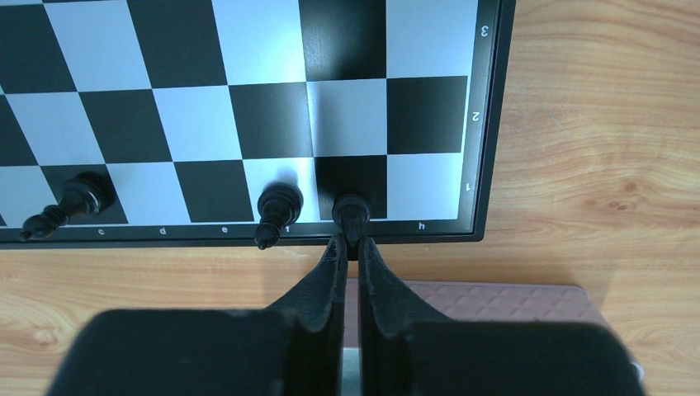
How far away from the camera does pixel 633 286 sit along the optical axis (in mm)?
203

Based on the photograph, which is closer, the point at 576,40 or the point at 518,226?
the point at 576,40

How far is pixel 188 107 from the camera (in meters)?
0.15

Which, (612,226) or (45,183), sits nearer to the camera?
(45,183)

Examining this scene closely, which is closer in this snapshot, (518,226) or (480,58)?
(480,58)

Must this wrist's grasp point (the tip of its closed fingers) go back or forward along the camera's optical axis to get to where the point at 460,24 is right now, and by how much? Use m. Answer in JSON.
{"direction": "back", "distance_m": 0.019}

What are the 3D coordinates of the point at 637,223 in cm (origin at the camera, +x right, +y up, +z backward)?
(14.6, -1.2, -18.4)

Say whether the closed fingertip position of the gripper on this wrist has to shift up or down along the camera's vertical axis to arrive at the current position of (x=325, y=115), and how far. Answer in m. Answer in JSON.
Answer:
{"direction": "up", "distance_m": 0.053}

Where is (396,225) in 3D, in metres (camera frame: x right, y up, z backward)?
(0.019, -0.011, -0.170)

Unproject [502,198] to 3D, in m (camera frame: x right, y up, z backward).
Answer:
(0.074, 0.002, -0.180)

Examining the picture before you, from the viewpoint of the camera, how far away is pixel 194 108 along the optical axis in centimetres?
14.7

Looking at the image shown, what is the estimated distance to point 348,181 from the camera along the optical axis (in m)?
0.16

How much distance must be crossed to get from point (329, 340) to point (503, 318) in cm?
14.8

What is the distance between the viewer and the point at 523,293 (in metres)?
0.20

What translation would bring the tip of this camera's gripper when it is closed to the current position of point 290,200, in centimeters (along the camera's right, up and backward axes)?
(-2.8, 1.8, -1.1)

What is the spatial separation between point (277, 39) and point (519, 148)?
0.12 m

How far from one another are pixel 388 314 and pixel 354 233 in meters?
0.08

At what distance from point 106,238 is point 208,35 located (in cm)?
11.7

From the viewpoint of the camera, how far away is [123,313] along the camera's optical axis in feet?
0.11

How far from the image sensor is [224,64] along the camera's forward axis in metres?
0.14

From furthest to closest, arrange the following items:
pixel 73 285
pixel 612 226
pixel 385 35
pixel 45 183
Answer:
pixel 73 285, pixel 612 226, pixel 45 183, pixel 385 35

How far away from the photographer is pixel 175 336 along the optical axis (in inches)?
1.27

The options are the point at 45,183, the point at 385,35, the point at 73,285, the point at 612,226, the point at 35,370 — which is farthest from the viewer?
the point at 35,370

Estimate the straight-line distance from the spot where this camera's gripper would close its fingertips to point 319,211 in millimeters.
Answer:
27

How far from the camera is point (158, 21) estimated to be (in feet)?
0.43

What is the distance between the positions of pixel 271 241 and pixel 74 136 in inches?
3.86
